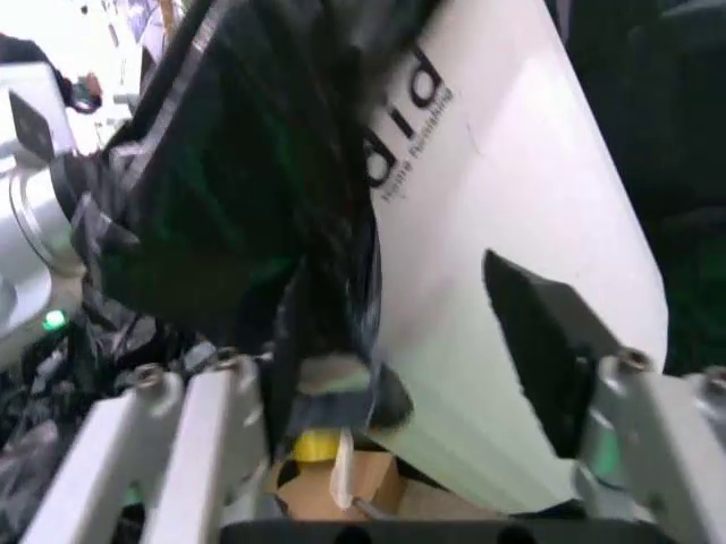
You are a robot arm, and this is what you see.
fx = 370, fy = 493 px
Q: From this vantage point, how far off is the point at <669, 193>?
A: ~302 mm
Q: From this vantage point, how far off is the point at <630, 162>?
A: ~316 mm
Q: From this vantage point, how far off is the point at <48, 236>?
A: ~275 mm
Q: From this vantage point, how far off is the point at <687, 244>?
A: ~301 mm
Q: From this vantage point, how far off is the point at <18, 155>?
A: ~290 mm
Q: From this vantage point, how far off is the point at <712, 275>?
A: ~294 mm
